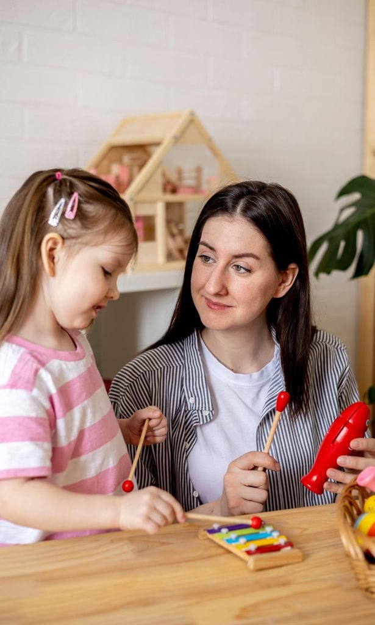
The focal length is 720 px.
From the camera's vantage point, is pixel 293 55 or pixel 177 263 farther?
pixel 293 55

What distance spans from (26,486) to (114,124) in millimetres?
1973

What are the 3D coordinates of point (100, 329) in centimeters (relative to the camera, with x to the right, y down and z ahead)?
(-32, 6, 267)

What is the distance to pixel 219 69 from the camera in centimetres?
301

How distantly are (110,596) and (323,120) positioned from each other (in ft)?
9.54

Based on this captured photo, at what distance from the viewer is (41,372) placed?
1069 millimetres

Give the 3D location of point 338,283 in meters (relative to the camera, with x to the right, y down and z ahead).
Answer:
(0.75, -0.14, 3.61)

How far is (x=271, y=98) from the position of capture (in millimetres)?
3191

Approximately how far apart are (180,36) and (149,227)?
0.97m

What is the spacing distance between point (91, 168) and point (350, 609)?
187 centimetres

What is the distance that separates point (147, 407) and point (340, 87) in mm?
2486

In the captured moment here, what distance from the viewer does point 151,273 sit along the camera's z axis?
7.77ft

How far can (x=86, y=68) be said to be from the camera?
2639 mm

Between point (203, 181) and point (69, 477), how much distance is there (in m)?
1.61

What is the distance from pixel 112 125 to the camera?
2.71 meters

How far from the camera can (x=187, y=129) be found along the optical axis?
7.83 feet

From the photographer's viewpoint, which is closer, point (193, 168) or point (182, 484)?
point (182, 484)

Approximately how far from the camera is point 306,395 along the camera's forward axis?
5.44 feet

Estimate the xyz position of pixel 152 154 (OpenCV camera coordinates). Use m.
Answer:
(-0.12, -0.56, 2.55)

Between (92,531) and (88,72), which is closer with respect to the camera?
(92,531)

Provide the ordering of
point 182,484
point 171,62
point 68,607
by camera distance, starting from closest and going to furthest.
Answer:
1. point 68,607
2. point 182,484
3. point 171,62

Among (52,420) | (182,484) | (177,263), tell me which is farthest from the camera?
(177,263)

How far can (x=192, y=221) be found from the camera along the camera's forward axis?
2461mm
